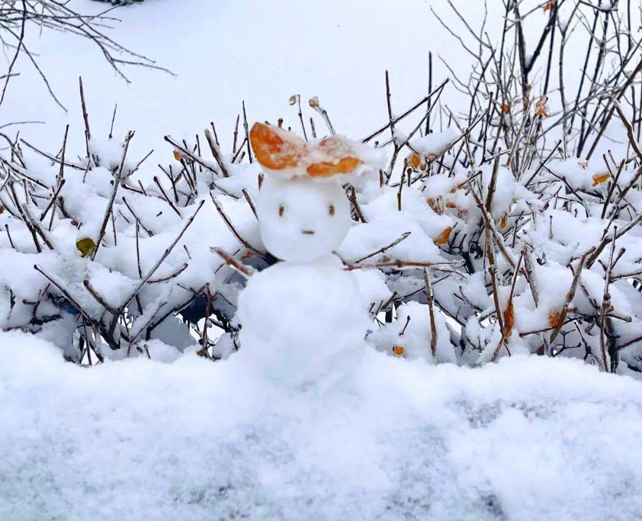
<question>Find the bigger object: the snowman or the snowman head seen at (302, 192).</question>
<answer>The snowman</answer>
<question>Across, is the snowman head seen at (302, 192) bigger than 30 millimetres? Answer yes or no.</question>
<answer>Yes</answer>
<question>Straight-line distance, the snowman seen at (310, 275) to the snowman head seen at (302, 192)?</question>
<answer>56 millimetres</answer>
